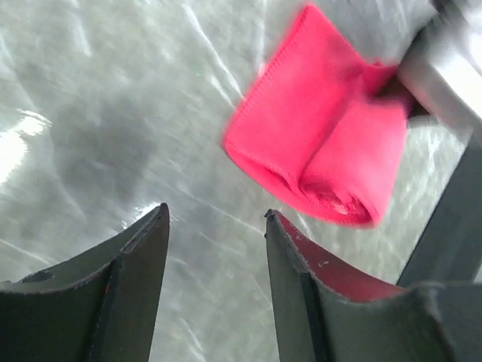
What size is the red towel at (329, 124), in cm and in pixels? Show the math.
Actual size ≈ 12.9 cm
Endpoints: (258, 77), (398, 169)
Size in pixels = √((398 - 258)² + (169 - 77)²) = 168 px
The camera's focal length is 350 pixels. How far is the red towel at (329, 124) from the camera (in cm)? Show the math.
Depth = focal length · actual size / size in pixels = 350 · 12.9 / 168 = 26.9 cm
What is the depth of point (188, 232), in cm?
25.7
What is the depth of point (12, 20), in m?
0.20
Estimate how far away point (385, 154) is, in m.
0.26
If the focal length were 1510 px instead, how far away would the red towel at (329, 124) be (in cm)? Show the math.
Depth = focal length · actual size / size in pixels = 1510 · 12.9 / 168 = 115.9 cm
